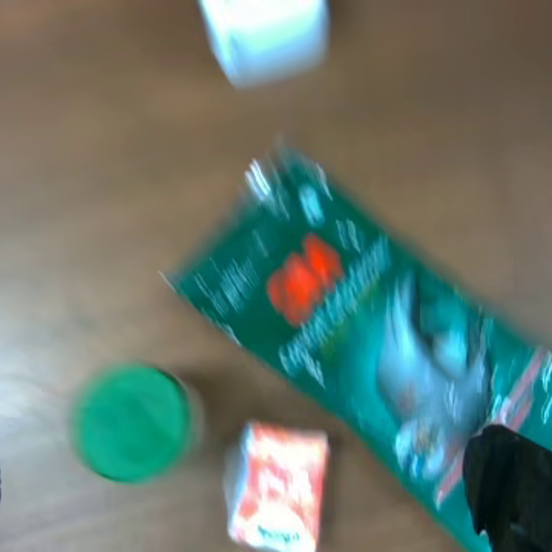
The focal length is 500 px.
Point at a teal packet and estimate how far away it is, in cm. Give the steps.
Pixel: (324, 296)
Endpoints: (335, 414), (447, 281)
Apparent size = √((447 − 335)² + (414 − 281)²) = 174 px
True size ≈ 11.8 cm
Depth = focal length × true size ÷ apparent size = 500 × 11.8 ÷ 174 = 33.9 cm
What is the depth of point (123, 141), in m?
0.41
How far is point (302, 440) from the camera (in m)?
0.32
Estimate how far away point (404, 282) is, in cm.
34.1
